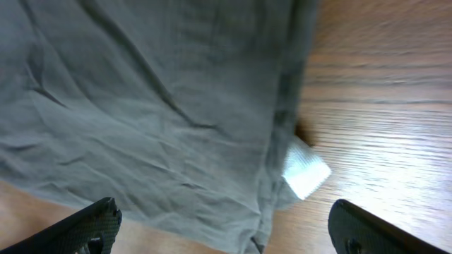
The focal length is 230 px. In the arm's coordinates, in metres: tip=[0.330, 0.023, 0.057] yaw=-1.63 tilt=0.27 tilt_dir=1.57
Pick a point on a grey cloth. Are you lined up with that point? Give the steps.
Grey cloth: pixel (150, 84)
Going straight down, the gripper lands at: (243, 157)
Error right in the image ≈ -0.055 m
Error up in the image ≈ 0.038 m
Image right, in the arm's axes = (cos(yaw), sin(yaw)) = (cos(-1.63), sin(-1.63)) = (-0.059, -0.998)
Image up, in the arm's axes = (-sin(yaw), cos(yaw)) = (0.998, -0.059)
Move = error right × image right + error up × image up = -0.055 × (-0.059, -0.998) + 0.038 × (0.998, -0.059) = (0.041, 0.053) m
Goal = tip + move = (0.330, 0.023) + (0.041, 0.053) = (0.371, 0.076) m
Distance to move = √(0.041² + 0.053²) = 0.067 m
Lined up (within 0.02 m)? 0.067 ≥ 0.02, so no
